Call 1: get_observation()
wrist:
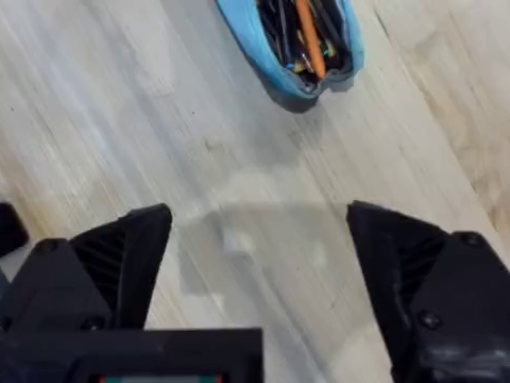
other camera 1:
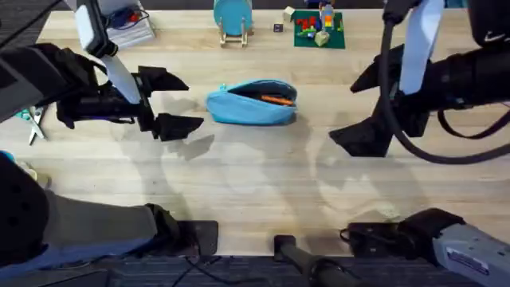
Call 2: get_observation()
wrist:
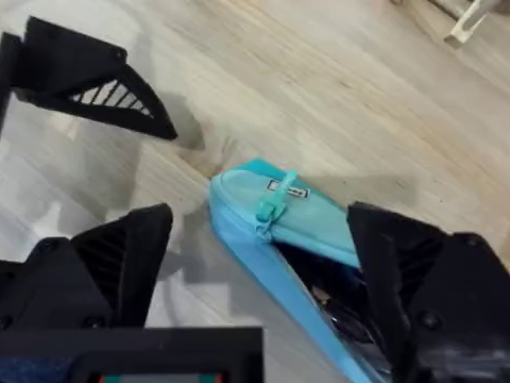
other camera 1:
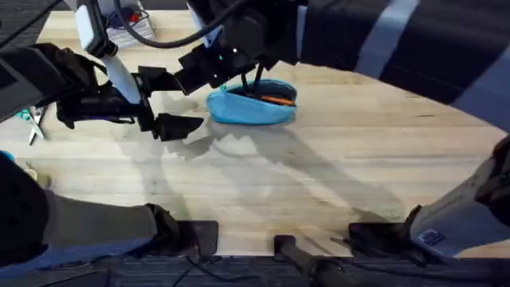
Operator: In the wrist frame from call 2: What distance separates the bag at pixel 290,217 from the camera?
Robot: 0.267 m
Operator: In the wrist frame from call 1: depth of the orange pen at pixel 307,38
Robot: 0.337 m
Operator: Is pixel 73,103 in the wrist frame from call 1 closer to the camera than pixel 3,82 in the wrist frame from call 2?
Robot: no
